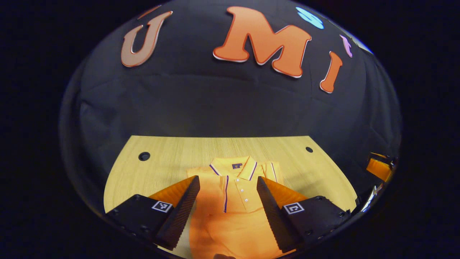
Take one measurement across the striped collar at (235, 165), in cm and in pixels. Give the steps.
True size ≈ 15.2 cm
Opposite edges: (211, 162), (255, 169)
Size in pixels = √((255 - 211)² + (169 - 162)²) = 45 px
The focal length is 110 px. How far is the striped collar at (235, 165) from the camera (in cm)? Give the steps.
Distance = focal length × true size / size in pixels = 110 × 15.2 / 45 = 37.2 cm
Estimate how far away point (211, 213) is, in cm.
23.3
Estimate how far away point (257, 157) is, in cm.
44.5
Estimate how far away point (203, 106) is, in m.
0.429
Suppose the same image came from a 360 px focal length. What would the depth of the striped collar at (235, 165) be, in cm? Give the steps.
Distance = focal length × true size / size in pixels = 360 × 15.2 / 45 = 121.6 cm
